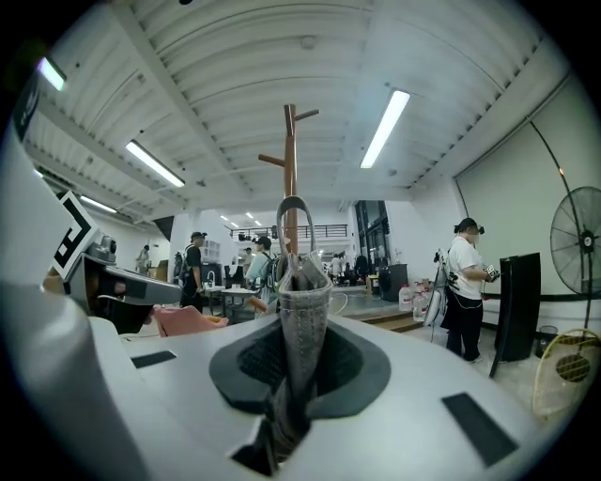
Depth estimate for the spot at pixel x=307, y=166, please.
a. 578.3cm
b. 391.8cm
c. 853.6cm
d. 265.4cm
d
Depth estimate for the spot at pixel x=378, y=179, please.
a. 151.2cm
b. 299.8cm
b
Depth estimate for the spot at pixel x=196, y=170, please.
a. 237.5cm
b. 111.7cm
a
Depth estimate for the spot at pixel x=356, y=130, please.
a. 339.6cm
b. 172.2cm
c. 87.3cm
b
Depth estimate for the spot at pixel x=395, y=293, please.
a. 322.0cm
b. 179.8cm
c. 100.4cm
a
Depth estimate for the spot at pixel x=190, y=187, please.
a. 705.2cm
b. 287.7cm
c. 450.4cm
b
